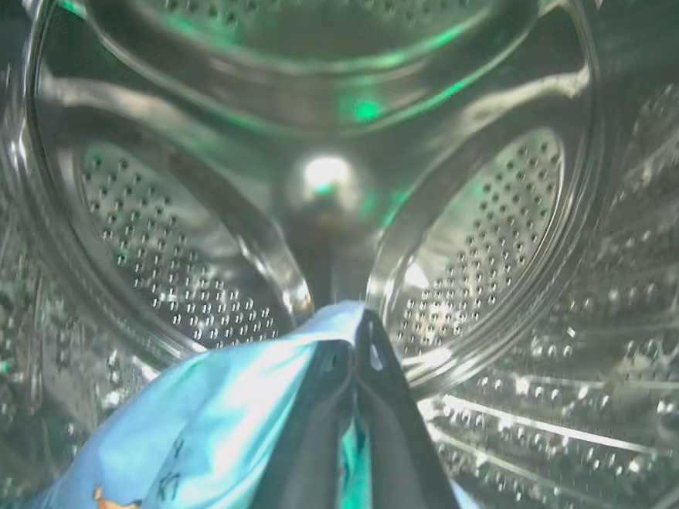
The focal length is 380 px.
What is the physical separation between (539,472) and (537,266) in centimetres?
17.5

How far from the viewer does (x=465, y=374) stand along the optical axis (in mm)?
385

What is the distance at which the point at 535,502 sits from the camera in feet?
0.871

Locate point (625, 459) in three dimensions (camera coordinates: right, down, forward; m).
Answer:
(0.187, 0.135, 0.233)

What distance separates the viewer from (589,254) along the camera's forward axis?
0.312m

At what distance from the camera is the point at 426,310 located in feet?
1.238

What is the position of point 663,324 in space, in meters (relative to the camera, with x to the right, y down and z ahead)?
(0.221, 0.048, 0.242)

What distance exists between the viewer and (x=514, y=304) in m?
0.368

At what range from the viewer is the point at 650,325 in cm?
25.3

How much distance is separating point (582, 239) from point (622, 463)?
0.174m

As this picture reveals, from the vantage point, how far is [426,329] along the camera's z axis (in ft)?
1.275

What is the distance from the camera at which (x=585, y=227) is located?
31.4 centimetres

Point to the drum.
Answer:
[488,216]
